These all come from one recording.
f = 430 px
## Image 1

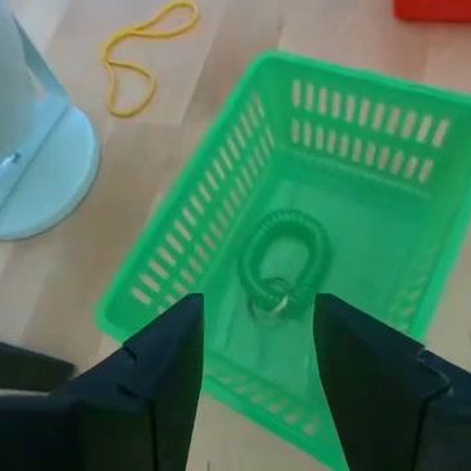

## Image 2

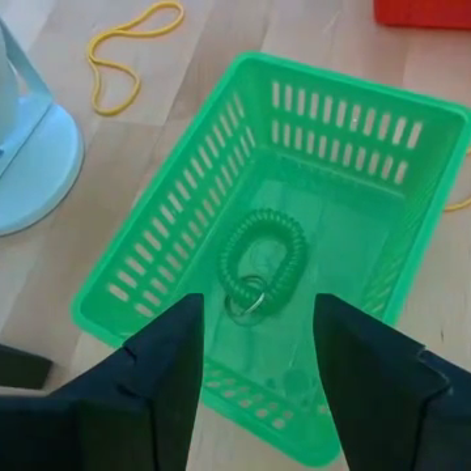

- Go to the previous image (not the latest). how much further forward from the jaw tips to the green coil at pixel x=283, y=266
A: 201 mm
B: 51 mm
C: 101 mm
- C
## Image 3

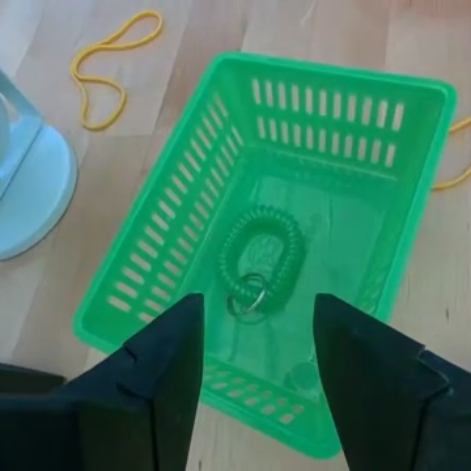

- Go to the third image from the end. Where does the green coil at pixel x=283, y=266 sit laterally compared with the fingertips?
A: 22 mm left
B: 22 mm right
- B
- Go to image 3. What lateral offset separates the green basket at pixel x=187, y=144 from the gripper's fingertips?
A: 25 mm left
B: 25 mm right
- A
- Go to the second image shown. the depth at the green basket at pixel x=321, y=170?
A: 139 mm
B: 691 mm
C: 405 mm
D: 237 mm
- D
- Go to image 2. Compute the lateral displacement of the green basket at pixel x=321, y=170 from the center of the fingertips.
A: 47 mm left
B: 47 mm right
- B
